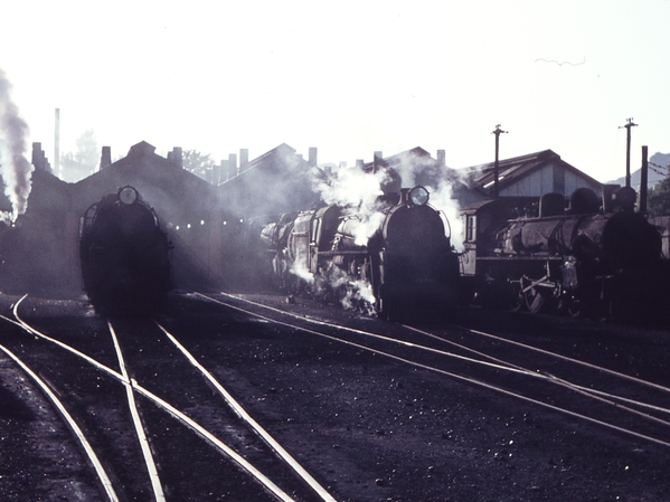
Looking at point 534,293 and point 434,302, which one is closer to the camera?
point 434,302

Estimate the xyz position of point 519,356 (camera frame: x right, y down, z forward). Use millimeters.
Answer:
(3033, 1728, 12487)

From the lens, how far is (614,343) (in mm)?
14086

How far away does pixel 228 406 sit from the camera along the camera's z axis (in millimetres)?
8860

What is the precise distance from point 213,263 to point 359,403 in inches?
1153

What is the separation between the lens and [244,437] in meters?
7.45

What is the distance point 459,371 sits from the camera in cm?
1110

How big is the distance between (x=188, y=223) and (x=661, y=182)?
31388 millimetres

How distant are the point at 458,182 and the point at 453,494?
111 feet

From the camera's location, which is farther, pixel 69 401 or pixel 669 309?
pixel 669 309

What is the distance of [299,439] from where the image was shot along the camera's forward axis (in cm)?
740

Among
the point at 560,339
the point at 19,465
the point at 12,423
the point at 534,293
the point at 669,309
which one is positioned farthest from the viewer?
the point at 534,293

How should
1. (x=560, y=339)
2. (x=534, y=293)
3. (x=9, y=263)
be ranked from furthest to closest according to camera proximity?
(x=9, y=263) → (x=534, y=293) → (x=560, y=339)

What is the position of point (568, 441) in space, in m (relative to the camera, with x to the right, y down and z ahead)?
(2.25, 1.83, 7.30)

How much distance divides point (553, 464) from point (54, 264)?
3252 centimetres

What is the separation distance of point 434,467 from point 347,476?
81cm

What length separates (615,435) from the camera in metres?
7.46

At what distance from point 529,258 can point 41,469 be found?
16.3 metres

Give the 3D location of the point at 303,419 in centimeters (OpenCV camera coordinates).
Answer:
(-34, 184, 826)

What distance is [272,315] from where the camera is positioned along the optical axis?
19.7m

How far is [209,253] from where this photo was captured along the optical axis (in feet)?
124

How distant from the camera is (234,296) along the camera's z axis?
27.7 m

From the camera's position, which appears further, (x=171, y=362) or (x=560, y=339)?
(x=560, y=339)
